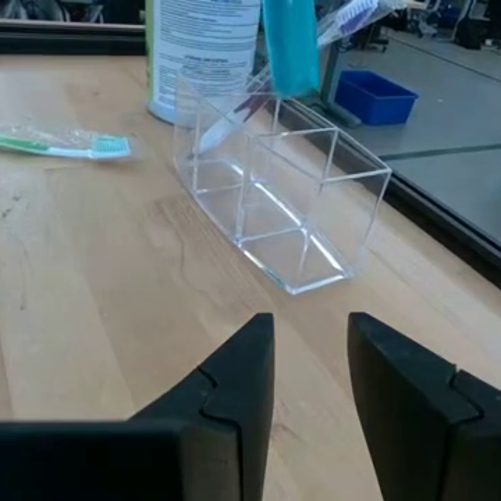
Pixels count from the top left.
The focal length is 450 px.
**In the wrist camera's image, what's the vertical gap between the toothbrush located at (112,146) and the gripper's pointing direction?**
Jog 0.7 cm up.

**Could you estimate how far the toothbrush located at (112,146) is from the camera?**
Estimated at 37.2 cm.

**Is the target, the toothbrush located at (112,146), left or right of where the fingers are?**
The toothbrush located at (112,146)? left.

